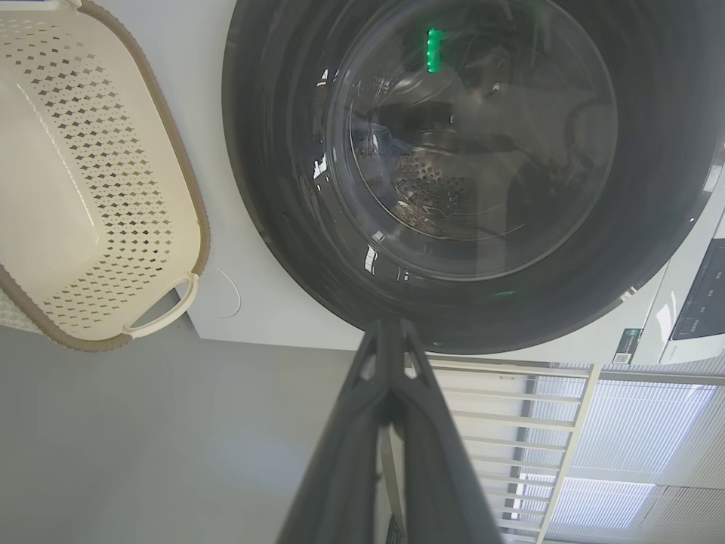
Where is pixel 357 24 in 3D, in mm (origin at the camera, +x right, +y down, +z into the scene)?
(-5, -224, 327)

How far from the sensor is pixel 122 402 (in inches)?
20.33

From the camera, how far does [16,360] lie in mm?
392

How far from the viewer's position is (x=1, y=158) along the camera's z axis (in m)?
0.38

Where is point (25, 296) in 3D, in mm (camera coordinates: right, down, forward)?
(-243, 18, 281)

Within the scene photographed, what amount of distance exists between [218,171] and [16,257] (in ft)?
0.71

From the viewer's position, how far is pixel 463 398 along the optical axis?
1.50 metres

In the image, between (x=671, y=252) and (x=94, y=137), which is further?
(x=94, y=137)

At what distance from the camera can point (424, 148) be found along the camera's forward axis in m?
0.40

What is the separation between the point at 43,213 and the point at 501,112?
0.50m

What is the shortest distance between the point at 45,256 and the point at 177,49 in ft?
0.86

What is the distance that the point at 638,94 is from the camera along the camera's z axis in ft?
0.95

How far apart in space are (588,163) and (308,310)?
0.39 metres

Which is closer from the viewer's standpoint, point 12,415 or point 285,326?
point 12,415

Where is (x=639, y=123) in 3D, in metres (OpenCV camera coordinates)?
(0.248, -0.133, 0.300)

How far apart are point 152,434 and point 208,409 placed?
0.13 meters

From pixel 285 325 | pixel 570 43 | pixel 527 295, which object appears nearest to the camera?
pixel 570 43

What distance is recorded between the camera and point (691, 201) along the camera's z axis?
0.29m

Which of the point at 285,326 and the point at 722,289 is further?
the point at 285,326

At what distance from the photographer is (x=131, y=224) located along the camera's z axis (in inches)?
18.69

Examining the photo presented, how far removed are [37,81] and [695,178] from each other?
640 millimetres

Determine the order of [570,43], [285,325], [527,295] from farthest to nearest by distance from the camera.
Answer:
[285,325], [527,295], [570,43]

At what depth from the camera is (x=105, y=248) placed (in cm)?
47.7
